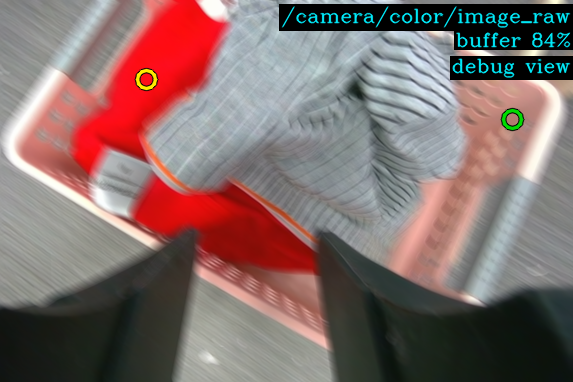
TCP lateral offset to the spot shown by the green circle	18.0cm right.
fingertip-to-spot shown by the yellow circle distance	14.3cm.
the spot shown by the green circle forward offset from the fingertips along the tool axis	11.2cm.
